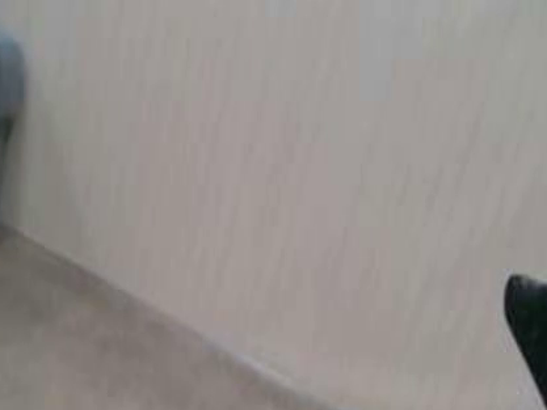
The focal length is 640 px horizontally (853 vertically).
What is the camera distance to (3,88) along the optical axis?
1119 millimetres

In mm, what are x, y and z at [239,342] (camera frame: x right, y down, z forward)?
(-65, 190, 1167)

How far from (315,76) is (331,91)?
0.101ft

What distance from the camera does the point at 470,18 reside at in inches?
39.74

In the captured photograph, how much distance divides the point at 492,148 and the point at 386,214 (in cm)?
16.9

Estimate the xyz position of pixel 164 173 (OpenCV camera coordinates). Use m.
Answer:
(-0.200, -0.042, 1.157)

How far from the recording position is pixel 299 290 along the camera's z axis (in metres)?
1.128

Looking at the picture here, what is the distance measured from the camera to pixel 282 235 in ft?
3.679

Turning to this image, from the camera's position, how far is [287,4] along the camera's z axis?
107.0 cm

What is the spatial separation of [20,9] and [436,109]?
0.757 meters

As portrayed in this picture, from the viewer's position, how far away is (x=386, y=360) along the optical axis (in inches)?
43.65

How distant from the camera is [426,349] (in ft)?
3.573

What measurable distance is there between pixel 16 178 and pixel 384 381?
75.9cm

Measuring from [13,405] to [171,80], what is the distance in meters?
0.521

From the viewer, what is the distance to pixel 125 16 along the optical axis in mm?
1137

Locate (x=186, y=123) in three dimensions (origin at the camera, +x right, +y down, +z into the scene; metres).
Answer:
(-0.156, -0.106, 1.135)

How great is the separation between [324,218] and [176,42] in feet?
1.119

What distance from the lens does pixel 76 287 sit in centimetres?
113.7
